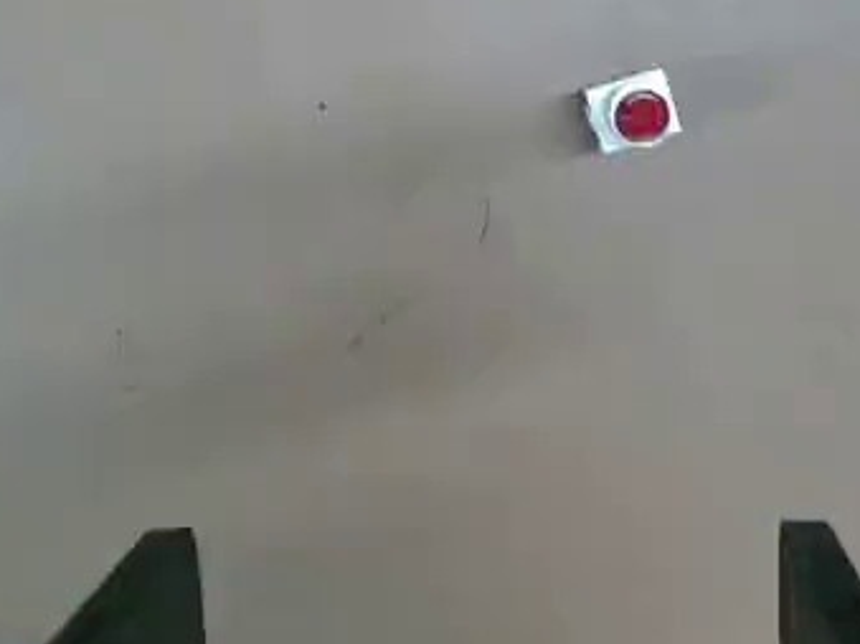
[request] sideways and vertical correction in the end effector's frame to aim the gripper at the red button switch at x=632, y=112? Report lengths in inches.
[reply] 1.7 in right, then 2.1 in up.
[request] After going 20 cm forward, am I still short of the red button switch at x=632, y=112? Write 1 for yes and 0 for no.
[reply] 1
